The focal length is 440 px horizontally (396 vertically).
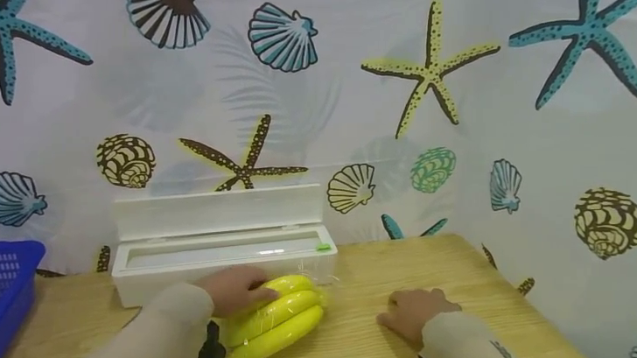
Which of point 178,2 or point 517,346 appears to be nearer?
point 178,2

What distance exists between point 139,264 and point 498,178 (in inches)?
22.44

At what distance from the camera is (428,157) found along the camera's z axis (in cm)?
77.2

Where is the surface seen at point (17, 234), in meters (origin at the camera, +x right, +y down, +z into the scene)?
(-0.456, 0.093, 0.630)

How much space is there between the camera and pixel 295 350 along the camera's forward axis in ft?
1.936

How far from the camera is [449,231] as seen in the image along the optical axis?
2.843 ft

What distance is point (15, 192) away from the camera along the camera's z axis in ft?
1.954

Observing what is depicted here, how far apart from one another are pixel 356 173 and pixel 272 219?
0.544 feet

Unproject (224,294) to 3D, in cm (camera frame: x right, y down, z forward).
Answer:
(-11.2, 15.4, 51.0)

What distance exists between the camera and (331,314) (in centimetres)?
66.5

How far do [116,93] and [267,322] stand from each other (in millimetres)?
391

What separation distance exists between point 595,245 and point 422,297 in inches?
8.83

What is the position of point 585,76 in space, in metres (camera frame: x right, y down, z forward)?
(0.295, -0.125, 0.517)

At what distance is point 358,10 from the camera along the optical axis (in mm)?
614

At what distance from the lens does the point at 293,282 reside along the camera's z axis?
1.951ft

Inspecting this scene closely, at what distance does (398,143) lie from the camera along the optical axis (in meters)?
0.744

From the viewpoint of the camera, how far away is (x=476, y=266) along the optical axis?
79.0 centimetres

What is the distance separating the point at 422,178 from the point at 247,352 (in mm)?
438

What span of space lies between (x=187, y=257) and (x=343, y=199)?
28.4cm
